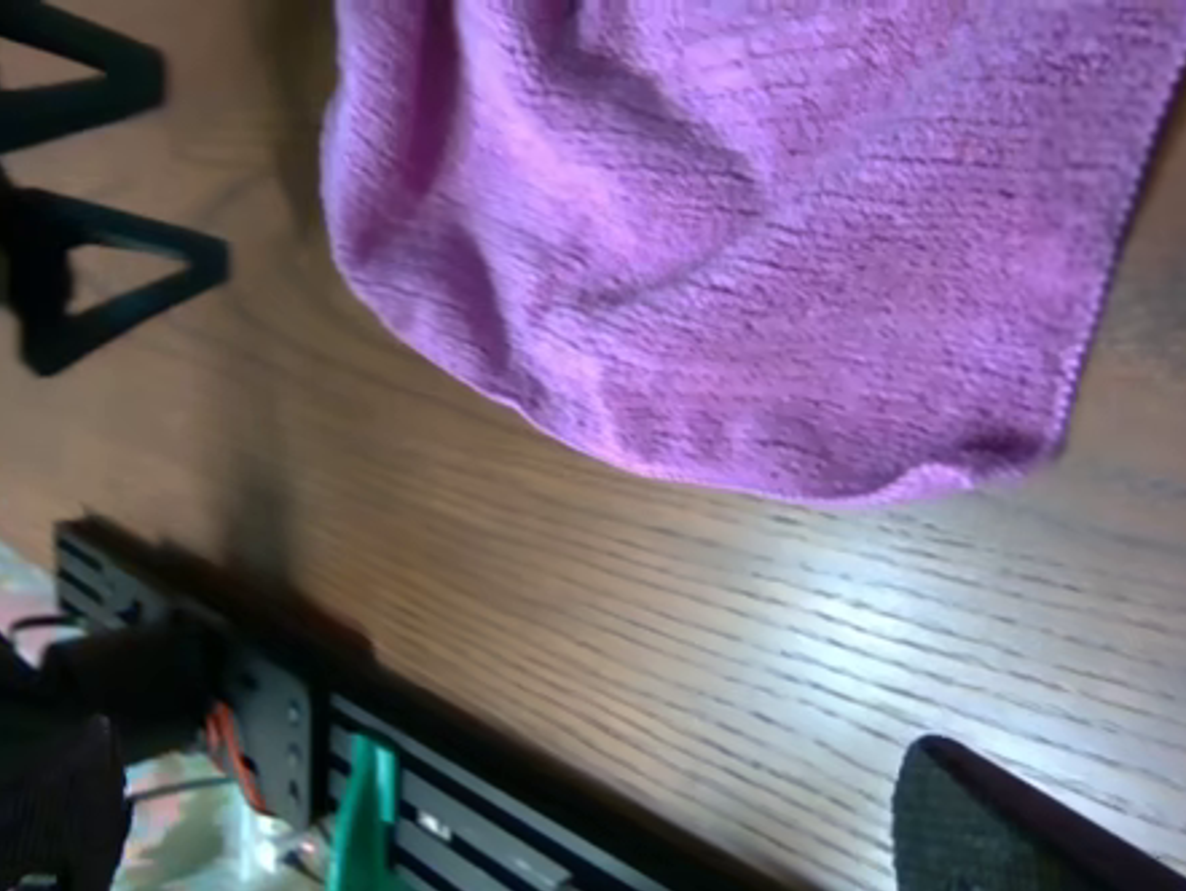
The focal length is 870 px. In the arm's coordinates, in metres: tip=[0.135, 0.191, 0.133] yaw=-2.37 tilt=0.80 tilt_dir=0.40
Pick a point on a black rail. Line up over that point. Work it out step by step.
Black rail: pixel (433, 803)
Where the gripper would land: (951, 561)
Gap right in the image ≈ -0.160 m
Gap up in the image ≈ -0.117 m
Image right, in the arm's axes = (cos(yaw), sin(yaw)) = (cos(-2.37), sin(-2.37)) = (-0.717, -0.697)
Image up, in the arm's axes = (-sin(yaw), cos(yaw)) = (0.697, -0.717)
Move = gap right × image right + gap up × image up = -0.160 × (-0.717, -0.697) + (-0.117) × (0.697, -0.717) = (0.033, 0.195) m
Goal = tip + move = (0.135, 0.191) + (0.033, 0.195) = (0.168, 0.386) m
Distance to move = √(0.033² + 0.195²) = 0.198 m
Lined up before the move (within 0.02 m)? 0.198 ≥ 0.02, so no
